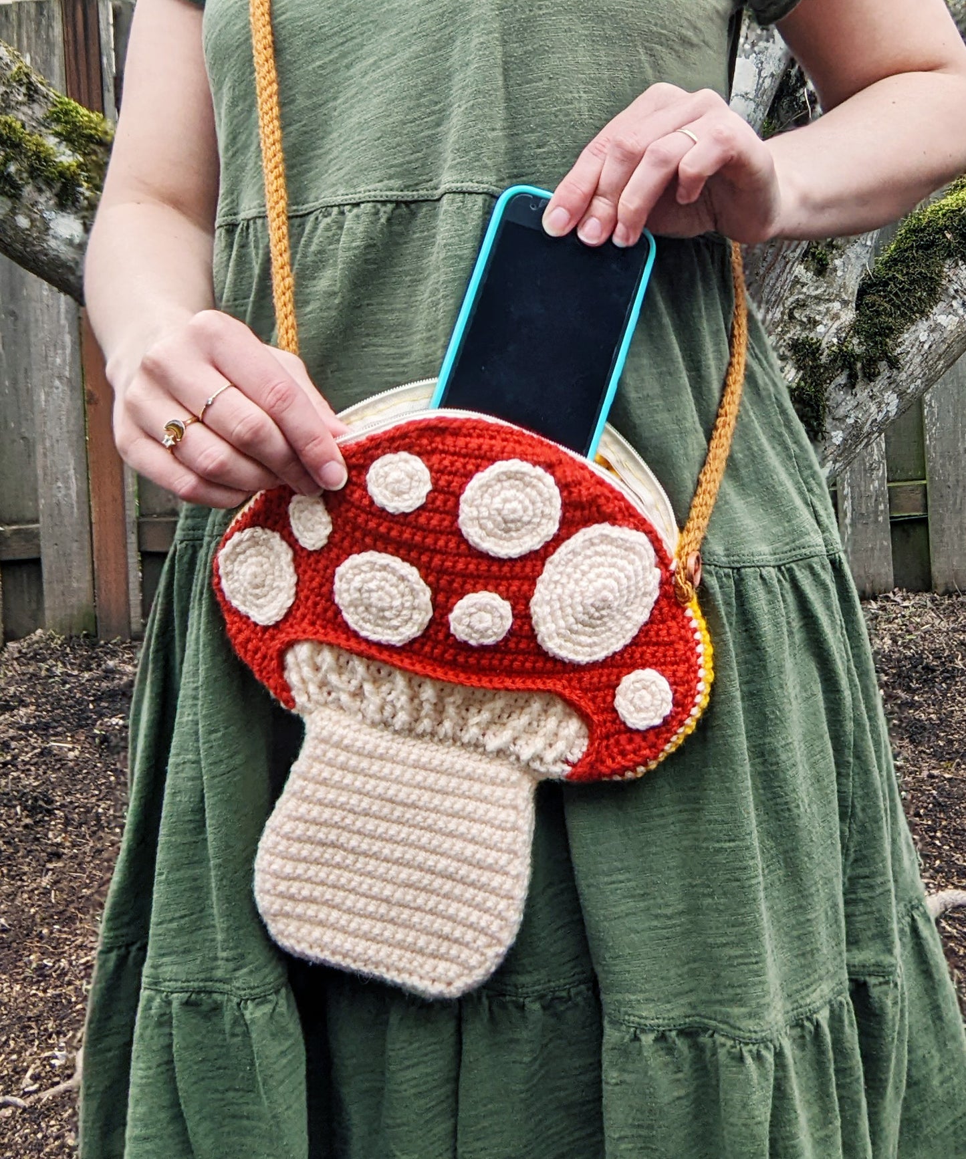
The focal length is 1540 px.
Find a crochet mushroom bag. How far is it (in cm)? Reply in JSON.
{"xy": [448, 680], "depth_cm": 72.2}
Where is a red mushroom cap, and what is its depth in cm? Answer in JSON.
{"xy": [476, 583], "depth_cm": 71.6}
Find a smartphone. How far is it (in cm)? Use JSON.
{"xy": [544, 325], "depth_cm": 73.1}
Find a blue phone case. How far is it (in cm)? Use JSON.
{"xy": [473, 295], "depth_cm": 72.4}
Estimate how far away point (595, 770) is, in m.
0.721
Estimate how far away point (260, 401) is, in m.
0.681
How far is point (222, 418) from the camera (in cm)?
67.8
